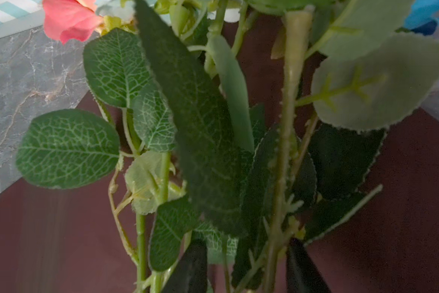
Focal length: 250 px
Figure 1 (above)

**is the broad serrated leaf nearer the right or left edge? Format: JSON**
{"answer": "left"}

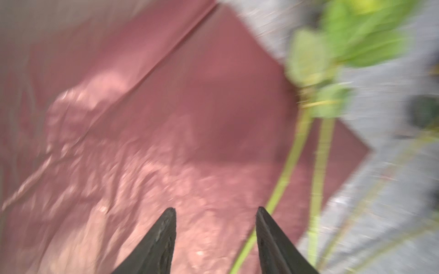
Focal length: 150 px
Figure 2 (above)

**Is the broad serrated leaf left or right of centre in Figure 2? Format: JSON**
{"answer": "right"}

